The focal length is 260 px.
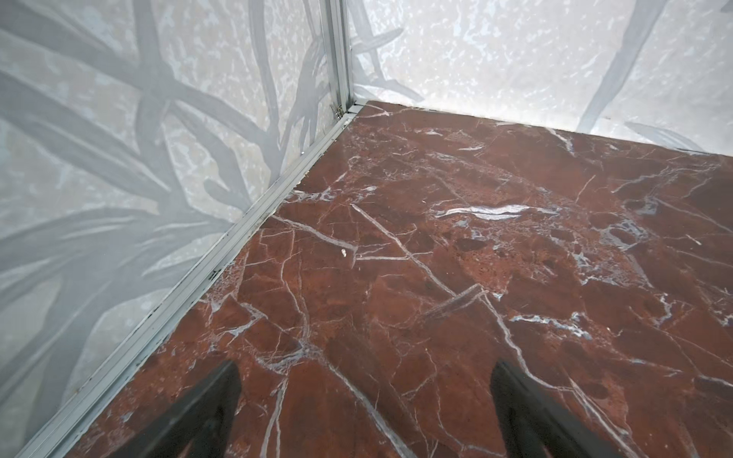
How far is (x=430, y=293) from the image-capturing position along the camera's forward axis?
0.218 meters

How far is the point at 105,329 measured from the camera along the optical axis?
0.238 meters

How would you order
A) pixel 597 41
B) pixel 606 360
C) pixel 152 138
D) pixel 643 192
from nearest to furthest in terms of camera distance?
pixel 606 360 → pixel 152 138 → pixel 643 192 → pixel 597 41

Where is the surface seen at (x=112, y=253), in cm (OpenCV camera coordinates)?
(-22.7, 2.1, 23.1)

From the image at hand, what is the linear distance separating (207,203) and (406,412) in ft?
0.943

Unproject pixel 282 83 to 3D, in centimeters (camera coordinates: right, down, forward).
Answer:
(-11.6, -19.0, 36.2)

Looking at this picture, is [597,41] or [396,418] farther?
[597,41]

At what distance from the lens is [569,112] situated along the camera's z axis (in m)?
0.375

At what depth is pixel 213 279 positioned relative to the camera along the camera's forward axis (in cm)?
23.7

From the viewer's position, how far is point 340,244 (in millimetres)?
255

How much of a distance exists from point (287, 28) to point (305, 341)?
0.366 metres

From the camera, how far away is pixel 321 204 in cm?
29.1

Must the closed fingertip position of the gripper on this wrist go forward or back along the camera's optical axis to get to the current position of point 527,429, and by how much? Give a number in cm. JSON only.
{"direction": "back", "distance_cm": 1.8}

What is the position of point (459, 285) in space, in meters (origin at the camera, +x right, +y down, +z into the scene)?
(0.081, 0.047, 0.221)

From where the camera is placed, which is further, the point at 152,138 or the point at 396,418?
the point at 152,138

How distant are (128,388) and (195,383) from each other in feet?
0.158

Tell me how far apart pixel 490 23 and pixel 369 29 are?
0.177 m

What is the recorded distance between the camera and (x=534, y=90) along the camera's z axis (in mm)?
376

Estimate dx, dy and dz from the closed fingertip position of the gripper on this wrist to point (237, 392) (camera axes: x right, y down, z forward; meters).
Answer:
(-0.047, 0.007, 0.002)

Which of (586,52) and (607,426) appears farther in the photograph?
(586,52)

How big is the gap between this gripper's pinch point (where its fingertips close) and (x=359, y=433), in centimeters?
9.7

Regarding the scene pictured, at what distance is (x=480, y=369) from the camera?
0.591 feet

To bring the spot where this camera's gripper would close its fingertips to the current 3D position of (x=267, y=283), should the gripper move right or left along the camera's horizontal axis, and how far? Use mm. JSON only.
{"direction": "left", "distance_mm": 87}

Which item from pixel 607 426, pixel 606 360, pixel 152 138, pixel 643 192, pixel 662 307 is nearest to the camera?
pixel 607 426

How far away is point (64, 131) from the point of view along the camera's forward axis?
186 millimetres

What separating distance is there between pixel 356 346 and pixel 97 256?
0.765ft

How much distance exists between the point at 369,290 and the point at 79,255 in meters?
0.240
